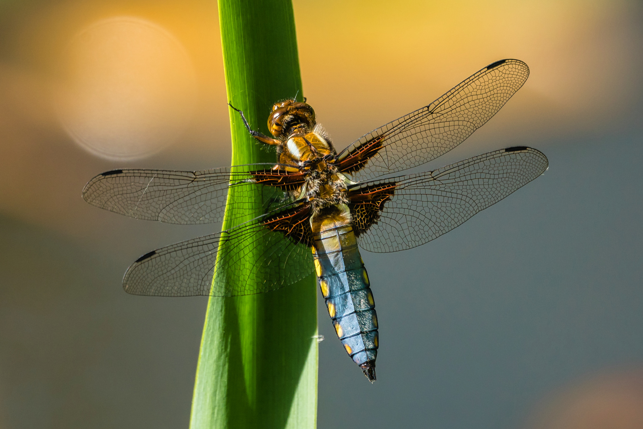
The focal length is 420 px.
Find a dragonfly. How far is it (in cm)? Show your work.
Pixel: (324, 204)
Endpoints: (125, 275), (539, 152)
Size in the image = √((539 − 125)² + (275 − 152)²) = 432 px
Physical size ≈ 6.5 cm
Depth = focal length × physical size ÷ size in the image = 420 × 6.5 ÷ 432 = 6.3 cm
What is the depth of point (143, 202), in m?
0.061
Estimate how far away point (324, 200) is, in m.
0.064
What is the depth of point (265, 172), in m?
0.060
